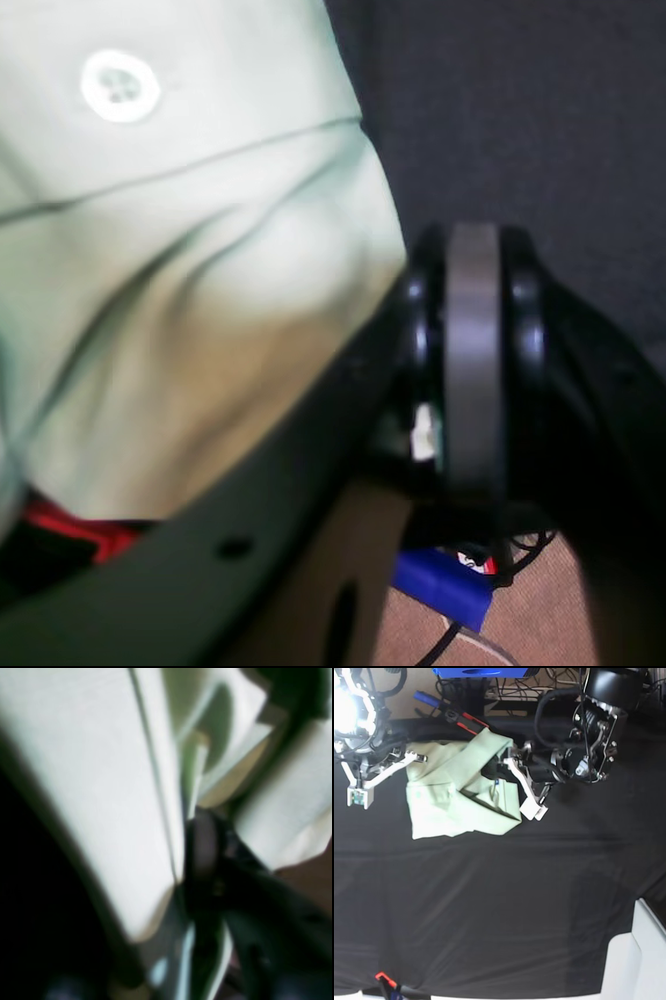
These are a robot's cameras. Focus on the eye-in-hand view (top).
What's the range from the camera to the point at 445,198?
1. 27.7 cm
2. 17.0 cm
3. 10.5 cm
2.
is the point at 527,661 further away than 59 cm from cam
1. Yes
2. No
1.
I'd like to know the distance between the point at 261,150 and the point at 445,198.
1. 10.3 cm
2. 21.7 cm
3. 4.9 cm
3.
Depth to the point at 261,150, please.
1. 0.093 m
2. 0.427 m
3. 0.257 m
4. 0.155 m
4.
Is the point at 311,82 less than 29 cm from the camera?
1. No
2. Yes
2.
